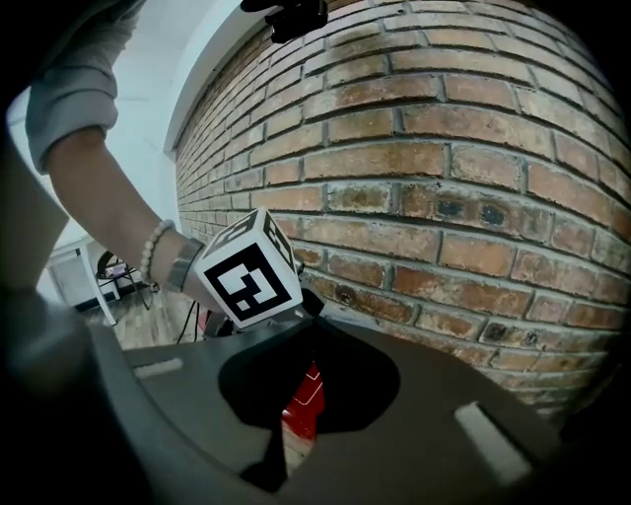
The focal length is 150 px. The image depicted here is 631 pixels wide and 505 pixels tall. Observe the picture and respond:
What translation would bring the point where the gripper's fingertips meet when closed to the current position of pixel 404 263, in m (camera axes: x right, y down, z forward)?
(0.142, -0.030, 0.101)

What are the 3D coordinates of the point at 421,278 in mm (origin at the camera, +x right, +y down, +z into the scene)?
(159, 45, 196)

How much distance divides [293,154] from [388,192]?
20.3 centimetres

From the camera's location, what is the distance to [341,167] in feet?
0.742

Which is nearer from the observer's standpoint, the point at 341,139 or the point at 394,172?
the point at 394,172

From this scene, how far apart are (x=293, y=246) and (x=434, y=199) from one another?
0.903ft

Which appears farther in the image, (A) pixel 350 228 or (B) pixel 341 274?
(B) pixel 341 274

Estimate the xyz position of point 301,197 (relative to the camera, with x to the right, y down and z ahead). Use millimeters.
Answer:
(-30, -101, 288)

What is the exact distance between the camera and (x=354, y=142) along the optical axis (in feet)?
0.665

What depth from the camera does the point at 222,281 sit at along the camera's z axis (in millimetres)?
99

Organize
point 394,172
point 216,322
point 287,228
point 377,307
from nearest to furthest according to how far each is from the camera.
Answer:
point 216,322
point 394,172
point 377,307
point 287,228

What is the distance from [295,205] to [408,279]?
250 millimetres

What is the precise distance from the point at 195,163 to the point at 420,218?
1.055 meters

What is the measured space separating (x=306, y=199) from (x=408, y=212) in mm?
182

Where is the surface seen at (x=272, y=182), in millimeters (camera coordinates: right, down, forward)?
(-102, -153, 323)

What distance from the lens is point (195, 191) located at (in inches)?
27.76

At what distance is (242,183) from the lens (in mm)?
398

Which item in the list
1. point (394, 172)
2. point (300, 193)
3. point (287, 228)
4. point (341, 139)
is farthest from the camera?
point (287, 228)

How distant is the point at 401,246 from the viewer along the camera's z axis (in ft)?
0.671

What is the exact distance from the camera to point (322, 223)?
0.898 ft

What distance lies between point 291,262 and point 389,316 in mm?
217

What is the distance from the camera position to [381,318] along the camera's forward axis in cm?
25.0

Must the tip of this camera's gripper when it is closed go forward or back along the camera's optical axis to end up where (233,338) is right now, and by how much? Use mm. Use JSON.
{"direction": "back", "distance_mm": 44}

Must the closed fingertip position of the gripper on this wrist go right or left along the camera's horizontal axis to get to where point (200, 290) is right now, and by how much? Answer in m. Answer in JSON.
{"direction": "left", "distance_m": 0.108}

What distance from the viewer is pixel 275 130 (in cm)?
28.1

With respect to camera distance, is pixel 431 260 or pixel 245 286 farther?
pixel 431 260

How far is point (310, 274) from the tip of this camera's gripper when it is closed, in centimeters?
21.8
